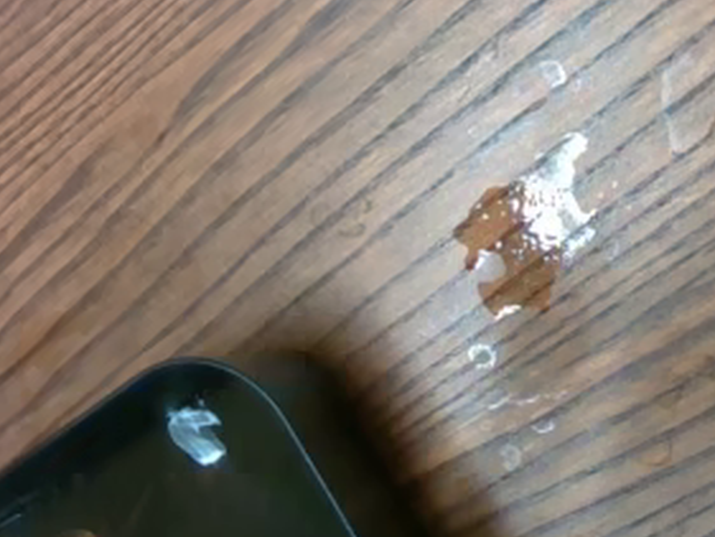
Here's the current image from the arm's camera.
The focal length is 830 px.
Of the spot at pixel (451, 245) and the spot at pixel (110, 347), the one sitting further away is the spot at pixel (110, 347).
Of the spot at pixel (64, 395) and the small orange-brown stain at (517, 250), the camera is farther from the spot at pixel (64, 395).
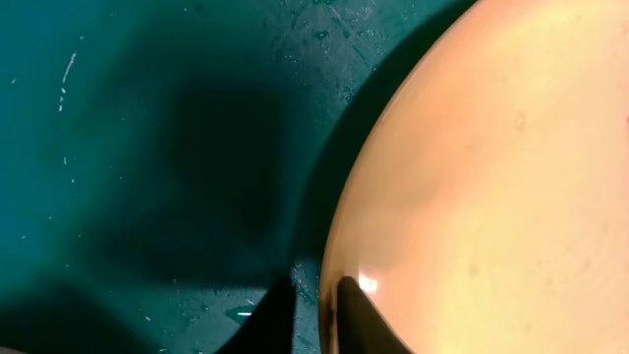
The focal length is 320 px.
Of the tray at (147, 147) and the spot at pixel (515, 293), the one sitting further away is the spot at pixel (515, 293).
Of the spot at pixel (334, 57) and the spot at pixel (542, 197), the camera is farther from the spot at pixel (542, 197).
